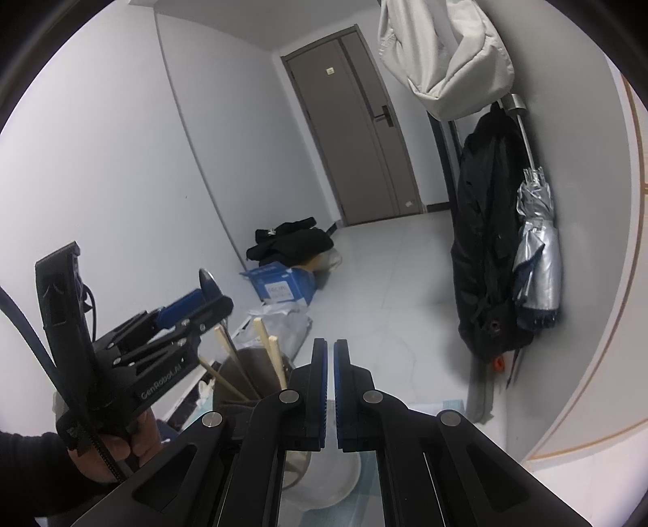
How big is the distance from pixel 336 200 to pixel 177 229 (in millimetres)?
1787

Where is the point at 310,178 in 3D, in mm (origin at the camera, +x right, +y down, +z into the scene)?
(-202, -1012, 2273)

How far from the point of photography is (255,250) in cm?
132.8

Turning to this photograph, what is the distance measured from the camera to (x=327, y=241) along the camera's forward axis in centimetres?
163.1

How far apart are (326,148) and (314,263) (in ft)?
4.872

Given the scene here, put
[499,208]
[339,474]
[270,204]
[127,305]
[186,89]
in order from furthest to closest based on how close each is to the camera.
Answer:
[270,204] > [186,89] > [127,305] > [499,208] > [339,474]

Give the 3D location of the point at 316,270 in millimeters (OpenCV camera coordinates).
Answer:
(-103, -90, 1792)

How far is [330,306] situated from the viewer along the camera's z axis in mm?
1391

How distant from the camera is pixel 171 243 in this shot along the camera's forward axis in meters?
0.993

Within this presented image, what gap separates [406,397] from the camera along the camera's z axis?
74.0 centimetres

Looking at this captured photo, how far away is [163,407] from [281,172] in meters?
1.807

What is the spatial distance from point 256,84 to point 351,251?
67.45 inches

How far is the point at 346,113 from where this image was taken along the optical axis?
1.977 metres

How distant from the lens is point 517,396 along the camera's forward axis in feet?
1.529

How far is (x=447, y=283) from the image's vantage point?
1.196 m

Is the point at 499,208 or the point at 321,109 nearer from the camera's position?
the point at 499,208

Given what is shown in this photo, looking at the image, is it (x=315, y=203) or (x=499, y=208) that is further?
(x=315, y=203)

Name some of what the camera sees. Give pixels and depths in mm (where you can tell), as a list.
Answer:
- pale blue mat (429,405)
- holder (243,377): 223 mm
- white bowl (328,483): 192 mm
- chopsticks (269,351): 194 mm
